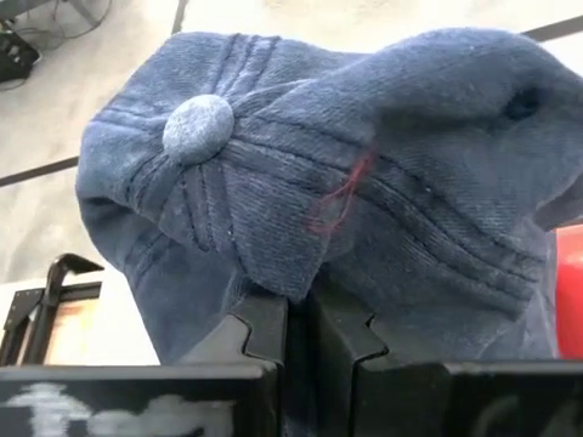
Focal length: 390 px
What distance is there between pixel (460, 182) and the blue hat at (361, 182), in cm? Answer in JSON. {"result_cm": 2.4}
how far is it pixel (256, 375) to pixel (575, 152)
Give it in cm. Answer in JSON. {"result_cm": 10.5}
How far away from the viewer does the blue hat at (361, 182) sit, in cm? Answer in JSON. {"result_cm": 9.5}
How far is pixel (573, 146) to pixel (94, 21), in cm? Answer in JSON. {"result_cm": 334.0}
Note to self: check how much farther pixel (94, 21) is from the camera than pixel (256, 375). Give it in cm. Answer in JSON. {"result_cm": 270.0}
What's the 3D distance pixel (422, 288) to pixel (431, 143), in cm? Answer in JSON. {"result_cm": 3.5}
